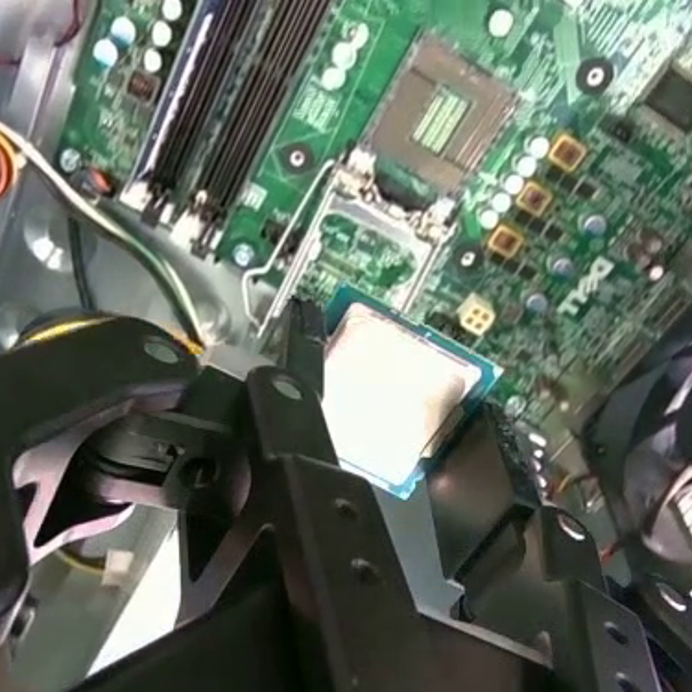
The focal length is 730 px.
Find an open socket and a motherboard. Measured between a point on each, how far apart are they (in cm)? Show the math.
Open socket: at (449, 117), depth ≈ 25.4 cm
Motherboard: at (633, 167), depth ≈ 26.2 cm
Gap across the image ≈ 7.0 cm
Depth gap = 26.2 - 25.4 = 0.8 cm
Distance = sqrt(gap across the image^2 + depth gap^2) = sqrt(7.0^2 + 0.8^2) = 7.0 cm
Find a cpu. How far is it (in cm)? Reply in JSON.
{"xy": [395, 397], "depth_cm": 15.2}
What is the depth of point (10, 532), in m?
0.07
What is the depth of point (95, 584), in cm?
27.8
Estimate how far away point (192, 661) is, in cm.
6.8
